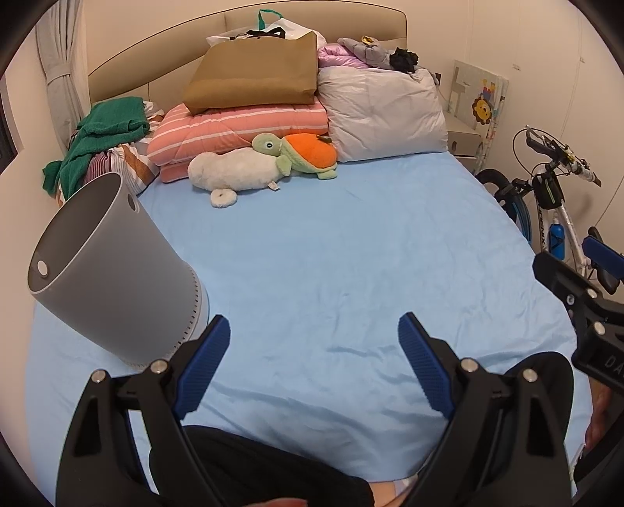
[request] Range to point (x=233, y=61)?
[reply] That's 56 centimetres.
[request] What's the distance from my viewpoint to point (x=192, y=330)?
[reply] About 35 centimetres from the camera.
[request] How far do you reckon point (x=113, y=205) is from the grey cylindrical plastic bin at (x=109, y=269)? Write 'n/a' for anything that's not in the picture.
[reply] It comes to 7 centimetres.
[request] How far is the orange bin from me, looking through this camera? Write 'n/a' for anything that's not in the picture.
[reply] n/a
